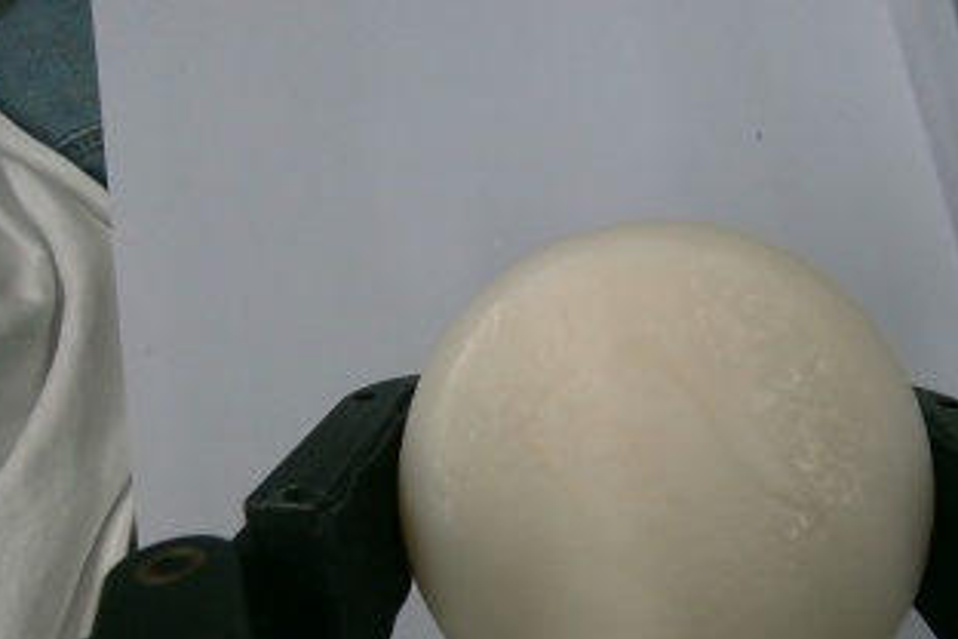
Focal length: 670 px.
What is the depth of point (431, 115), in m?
0.167
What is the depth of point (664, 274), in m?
0.076
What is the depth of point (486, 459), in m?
0.074
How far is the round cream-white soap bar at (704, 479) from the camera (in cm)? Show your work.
True size ≈ 6.0 cm
Opposite edges: (403, 479), (928, 479)
Size in the image = 928 − 403 = 525 px
Distance = focal length × true size / size in the image = 670 × 6.0 / 525 = 7.7 cm
